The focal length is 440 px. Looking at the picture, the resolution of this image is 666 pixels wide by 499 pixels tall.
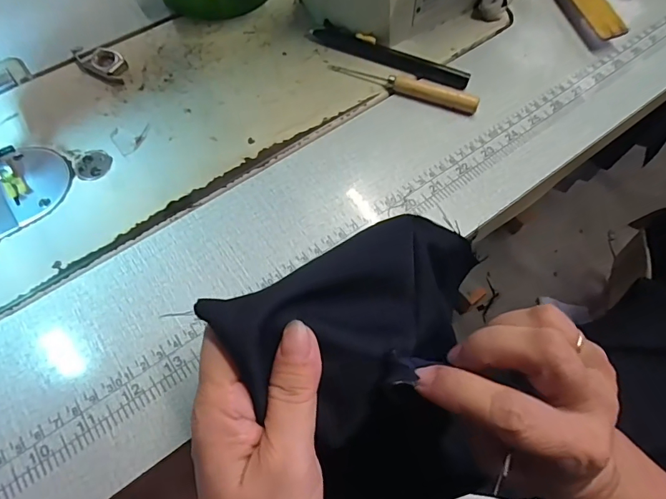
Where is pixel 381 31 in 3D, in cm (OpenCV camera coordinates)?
(3.9, -17.4, 34.8)

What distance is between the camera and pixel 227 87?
1.133ft

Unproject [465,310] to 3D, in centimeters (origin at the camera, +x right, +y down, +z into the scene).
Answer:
(31.7, 14.5, 103.0)

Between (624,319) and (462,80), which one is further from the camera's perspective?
(624,319)

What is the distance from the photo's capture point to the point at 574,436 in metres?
0.167

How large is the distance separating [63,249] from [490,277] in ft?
3.241

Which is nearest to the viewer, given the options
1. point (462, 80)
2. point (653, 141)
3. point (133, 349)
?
point (133, 349)

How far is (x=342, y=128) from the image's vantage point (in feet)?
1.077

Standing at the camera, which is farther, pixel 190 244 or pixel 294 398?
pixel 190 244

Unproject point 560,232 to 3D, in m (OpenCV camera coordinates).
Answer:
(0.600, -0.045, 1.133)

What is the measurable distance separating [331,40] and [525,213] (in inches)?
36.13

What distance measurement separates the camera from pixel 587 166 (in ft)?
2.366

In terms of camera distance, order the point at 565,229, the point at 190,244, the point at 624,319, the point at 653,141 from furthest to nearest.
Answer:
the point at 565,229 → the point at 624,319 → the point at 653,141 → the point at 190,244

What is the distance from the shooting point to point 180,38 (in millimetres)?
369

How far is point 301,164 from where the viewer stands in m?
0.313

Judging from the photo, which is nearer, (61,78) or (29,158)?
(29,158)

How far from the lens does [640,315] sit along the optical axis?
669mm

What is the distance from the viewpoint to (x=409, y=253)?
0.264 meters

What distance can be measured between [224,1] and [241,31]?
0.028 metres

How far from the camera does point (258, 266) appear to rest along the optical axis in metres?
0.280

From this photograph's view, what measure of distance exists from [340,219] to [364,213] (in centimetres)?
1.7

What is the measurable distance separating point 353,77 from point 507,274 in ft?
2.878

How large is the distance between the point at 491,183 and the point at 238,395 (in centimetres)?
22.3
